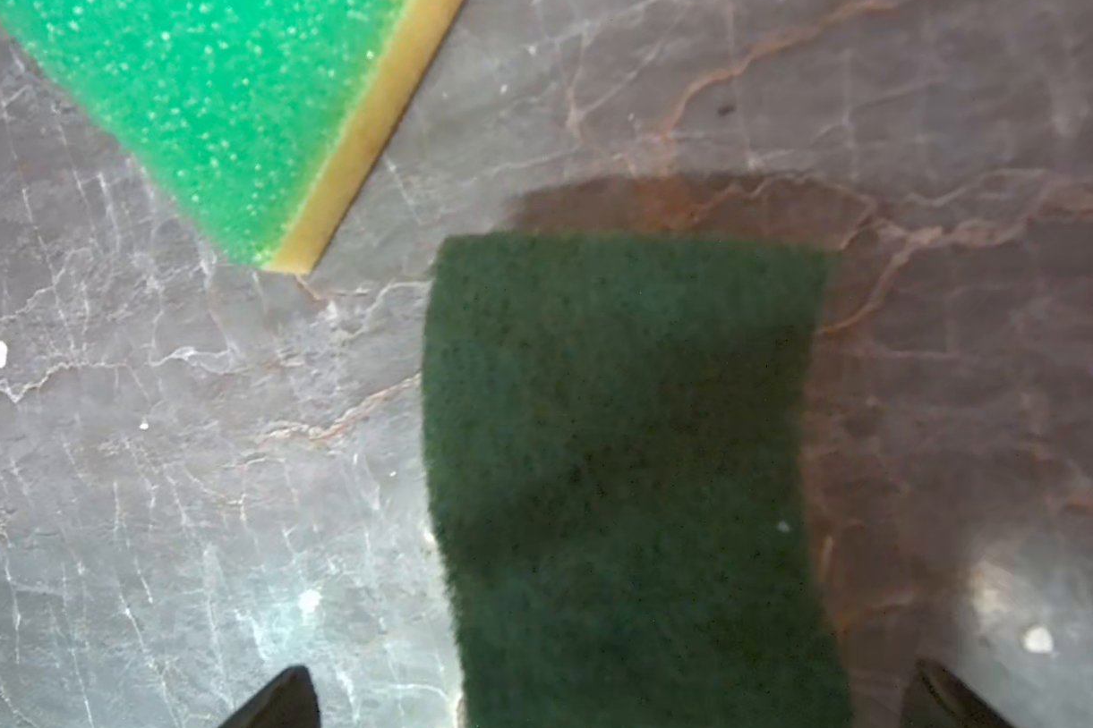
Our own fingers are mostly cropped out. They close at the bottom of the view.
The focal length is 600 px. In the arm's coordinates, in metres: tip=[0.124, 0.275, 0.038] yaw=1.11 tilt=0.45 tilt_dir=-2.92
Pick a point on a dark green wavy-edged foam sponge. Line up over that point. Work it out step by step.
Dark green wavy-edged foam sponge: at (657, 700)
Where the gripper would land: (617, 679)
Gap right in the image ~ 0.007 m
Gap up in the image ~ -0.002 m
Image right, in the arm's axes = (cos(yaw), sin(yaw)) = (cos(1.11), sin(1.11)) = (0.445, 0.896)
Image up, in the arm's axes = (-sin(yaw), cos(yaw)) = (-0.896, 0.445)
Move = gap right * image right + gap up * image up = 0.007 * (0.445, 0.896) + (-0.002) * (-0.896, 0.445) = (0.005, 0.005) m
Target = tip + move = (0.124, 0.275) + (0.005, 0.005) = (0.129, 0.280) m
Length of the move = sqrt(0.005**2 + 0.005**2) = 0.007 m
Lined up before the move (within 0.02 m)? 0.007 < 0.02, so yes
